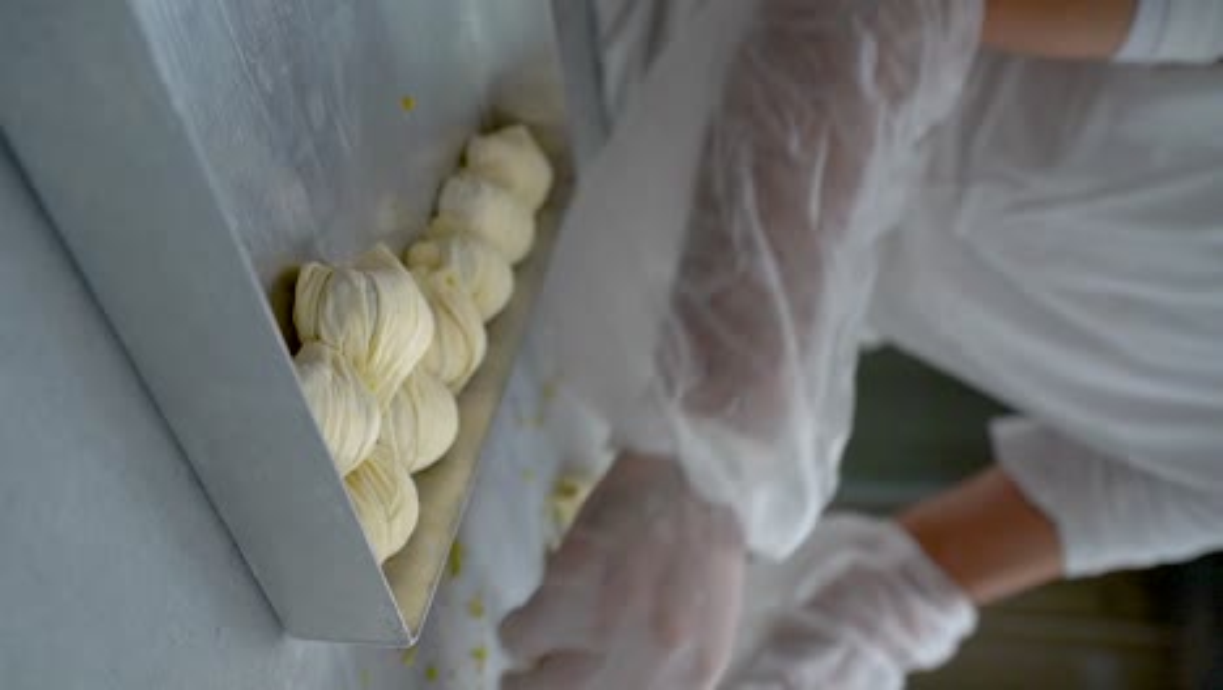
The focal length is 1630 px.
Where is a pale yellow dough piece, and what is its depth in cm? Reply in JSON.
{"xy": [367, 317], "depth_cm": 65.1}
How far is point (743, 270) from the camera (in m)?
0.747
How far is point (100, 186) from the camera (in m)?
0.556
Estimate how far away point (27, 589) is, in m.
0.559
